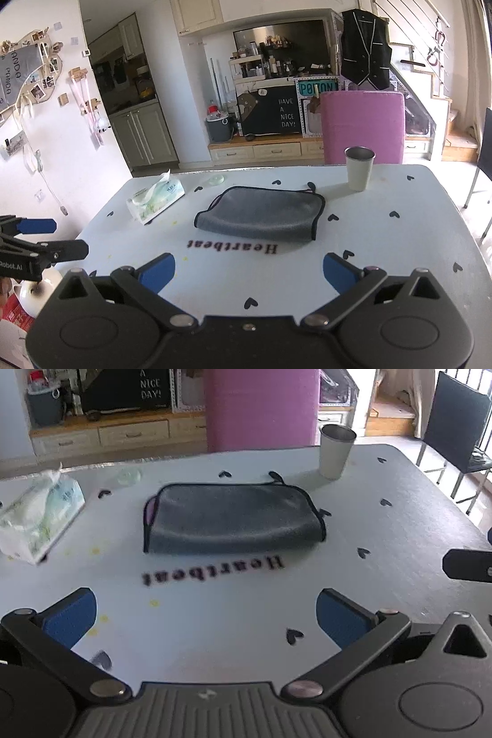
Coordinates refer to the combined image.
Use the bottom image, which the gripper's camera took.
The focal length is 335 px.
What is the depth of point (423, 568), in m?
0.500
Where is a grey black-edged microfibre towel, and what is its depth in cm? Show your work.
Location: (232, 518)
Edges: (144, 521), (321, 516)
Size in the image = sqrt((321 - 144)^2 + (521 - 516)^2) = 177 px
Physical size: about 31.5 cm
Distance = focal length * physical size / size in the image = 335 * 31.5 / 177 = 59.6 cm
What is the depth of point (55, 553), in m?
0.537
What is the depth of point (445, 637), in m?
0.069
